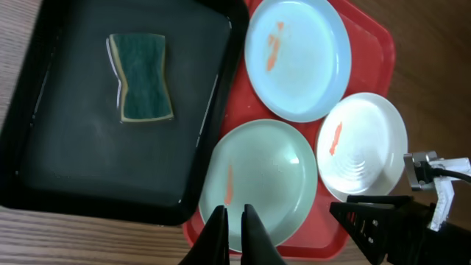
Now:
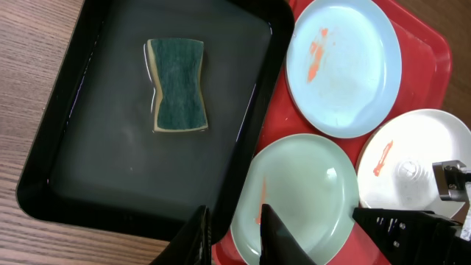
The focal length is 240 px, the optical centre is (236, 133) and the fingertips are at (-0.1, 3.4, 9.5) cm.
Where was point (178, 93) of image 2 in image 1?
[142, 84]
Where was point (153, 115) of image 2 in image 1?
[119, 107]
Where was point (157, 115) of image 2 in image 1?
[123, 106]
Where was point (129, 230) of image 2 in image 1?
[104, 215]
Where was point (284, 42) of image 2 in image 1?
[241, 35]
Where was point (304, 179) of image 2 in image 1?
[267, 162]
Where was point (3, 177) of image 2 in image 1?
out of view
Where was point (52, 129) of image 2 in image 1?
[18, 123]
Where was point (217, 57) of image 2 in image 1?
[180, 49]
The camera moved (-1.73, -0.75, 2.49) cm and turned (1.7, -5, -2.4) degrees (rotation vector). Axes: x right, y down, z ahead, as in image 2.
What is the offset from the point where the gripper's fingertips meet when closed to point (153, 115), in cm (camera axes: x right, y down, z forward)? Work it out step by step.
In image 1: (119, 107)
Lens distortion: small
Without the rotation = (119, 107) rotated by (-1.7, 5, 2.4) degrees = (145, 111)
Parallax in x = 145 - 153 = -8 px, too small to triangulate
Depth ≈ 25.3 cm
Right of the camera = (x - centre x) · depth / focal length = (153 - 236) · 25.3 / 240 = -8.7 cm
Down from the camera = (y - centre y) · depth / focal length = (115 - 133) · 25.3 / 240 = -1.9 cm
Offset = (right, down, depth) - fingertips = (-8.7, -1.9, 25.3) - (-0.1, 3.4, 9.5) = (-8.6, -5.3, 15.8) cm
If I closed now, would that point be between the fingertips? no
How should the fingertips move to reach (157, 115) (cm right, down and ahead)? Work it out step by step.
In image 1: (123, 106)
Lens distortion: small
Without the rotation = (123, 106) rotated by (-1.7, 5, 2.4) degrees = (149, 110)
Parallax in x = 149 - 157 = -8 px, too small to triangulate
Depth ≈ 23.3 cm
Right of the camera = (x - centre x) · depth / focal length = (157 - 236) · 23.3 / 240 = -7.7 cm
Down from the camera = (y - centre y) · depth / focal length = (115 - 133) · 23.3 / 240 = -1.7 cm
Offset = (right, down, depth) - fingertips = (-7.7, -1.7, 23.3) - (-0.1, 3.4, 9.5) = (-7.6, -5.1, 13.8) cm
If I closed now, would that point be between the fingertips? no
